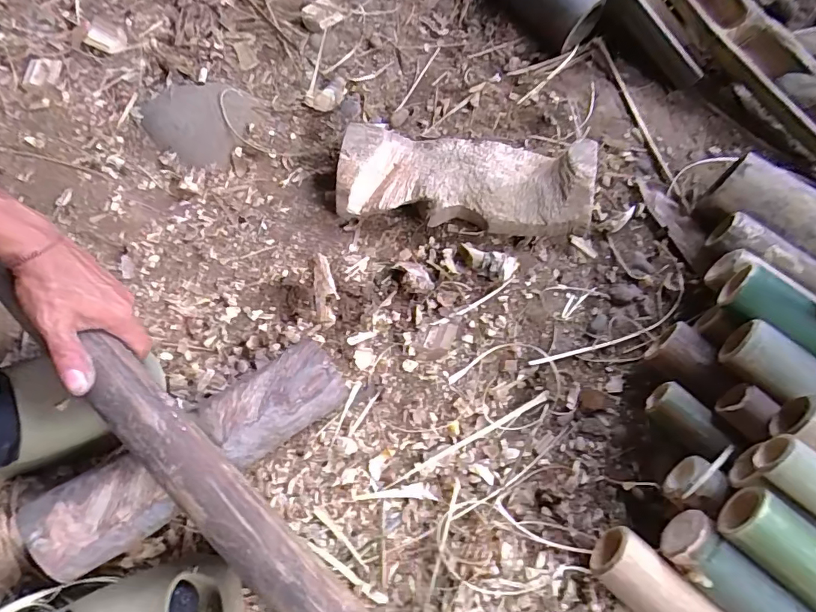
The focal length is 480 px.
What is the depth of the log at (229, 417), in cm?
43.3
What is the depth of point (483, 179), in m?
0.528
